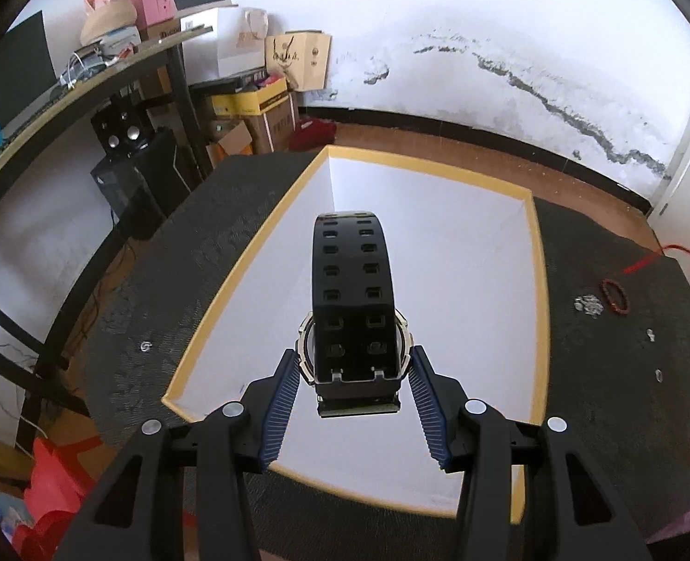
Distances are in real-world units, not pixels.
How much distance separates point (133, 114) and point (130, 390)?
888mm

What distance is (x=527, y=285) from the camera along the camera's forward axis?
227mm

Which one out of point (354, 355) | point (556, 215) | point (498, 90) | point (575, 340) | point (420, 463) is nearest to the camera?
point (354, 355)

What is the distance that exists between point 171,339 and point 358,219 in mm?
291

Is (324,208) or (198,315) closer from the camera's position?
(198,315)

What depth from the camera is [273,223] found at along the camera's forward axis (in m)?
0.247

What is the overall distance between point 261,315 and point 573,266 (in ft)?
1.427

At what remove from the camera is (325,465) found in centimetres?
21.4

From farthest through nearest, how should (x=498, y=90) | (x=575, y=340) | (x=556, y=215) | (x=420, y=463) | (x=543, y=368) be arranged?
(x=498, y=90), (x=556, y=215), (x=575, y=340), (x=420, y=463), (x=543, y=368)

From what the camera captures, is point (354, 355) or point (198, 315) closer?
point (354, 355)

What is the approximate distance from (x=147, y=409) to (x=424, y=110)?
5.412 ft

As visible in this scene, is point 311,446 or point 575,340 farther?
point 575,340

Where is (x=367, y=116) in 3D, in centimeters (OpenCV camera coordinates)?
(12.7, -94.1, 143.5)

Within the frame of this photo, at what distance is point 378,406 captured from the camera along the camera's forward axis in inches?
4.48

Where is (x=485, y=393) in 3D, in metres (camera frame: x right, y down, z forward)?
(0.139, 0.112, 0.242)

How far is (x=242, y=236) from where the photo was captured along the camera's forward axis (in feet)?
1.248

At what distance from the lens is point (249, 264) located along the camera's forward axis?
0.227 metres

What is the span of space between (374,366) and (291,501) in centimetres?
19.8

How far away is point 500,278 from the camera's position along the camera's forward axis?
31.7 centimetres

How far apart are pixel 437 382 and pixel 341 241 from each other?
2.61 inches

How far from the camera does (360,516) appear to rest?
185mm

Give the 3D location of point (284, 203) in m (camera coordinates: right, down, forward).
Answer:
(-0.057, -0.072, 0.256)

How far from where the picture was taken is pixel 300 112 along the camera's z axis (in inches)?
59.80
